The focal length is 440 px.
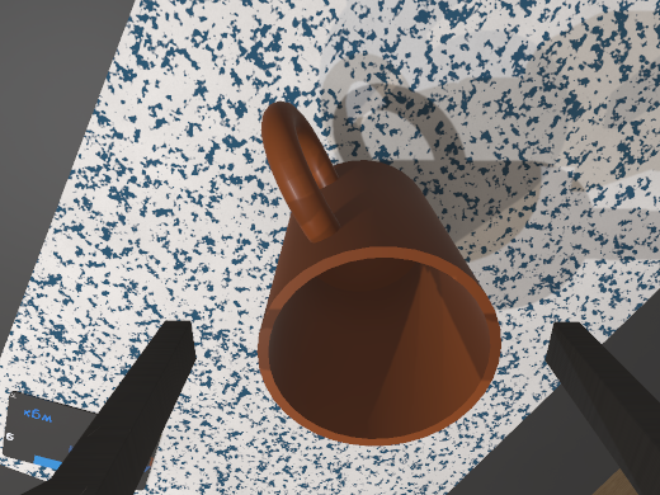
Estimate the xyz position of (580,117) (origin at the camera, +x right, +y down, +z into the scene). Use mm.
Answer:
(107, -55, 188)

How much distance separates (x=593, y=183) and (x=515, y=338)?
8.7 centimetres

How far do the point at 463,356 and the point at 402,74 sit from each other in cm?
11.4

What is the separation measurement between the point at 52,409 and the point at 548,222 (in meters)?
0.285

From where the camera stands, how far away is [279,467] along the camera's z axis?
27.4 cm

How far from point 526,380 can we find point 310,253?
0.184m

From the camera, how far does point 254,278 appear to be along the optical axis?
0.220 m

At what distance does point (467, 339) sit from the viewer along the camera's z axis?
14.0cm

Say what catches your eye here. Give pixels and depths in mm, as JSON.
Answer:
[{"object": "mug", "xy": [371, 314], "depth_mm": 199}, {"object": "card", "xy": [47, 432], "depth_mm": 262}]

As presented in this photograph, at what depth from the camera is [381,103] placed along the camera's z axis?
0.186 m

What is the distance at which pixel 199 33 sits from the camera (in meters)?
0.176

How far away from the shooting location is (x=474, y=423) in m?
0.258

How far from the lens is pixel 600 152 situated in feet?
0.635

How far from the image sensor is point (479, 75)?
7.14 inches

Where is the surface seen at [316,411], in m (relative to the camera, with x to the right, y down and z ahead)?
(-0.004, 0.051, 0.138)
